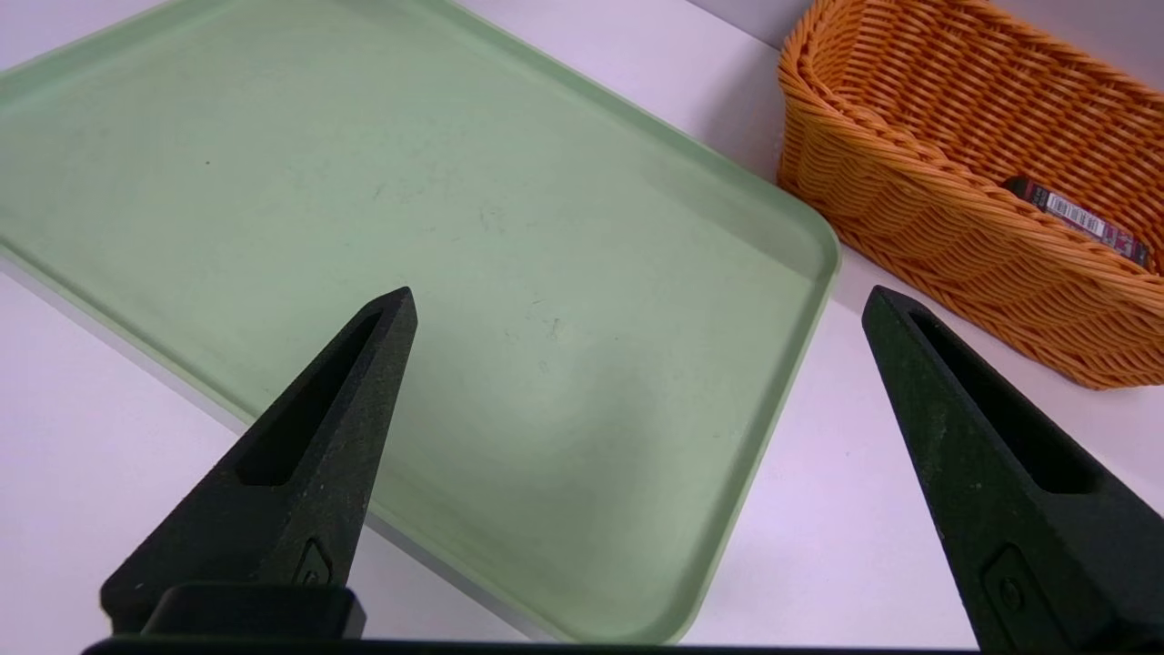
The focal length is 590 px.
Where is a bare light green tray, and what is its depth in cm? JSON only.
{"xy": [454, 183], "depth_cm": 30.7}
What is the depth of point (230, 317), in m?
0.244
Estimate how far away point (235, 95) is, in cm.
30.5
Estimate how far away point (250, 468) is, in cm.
7.5
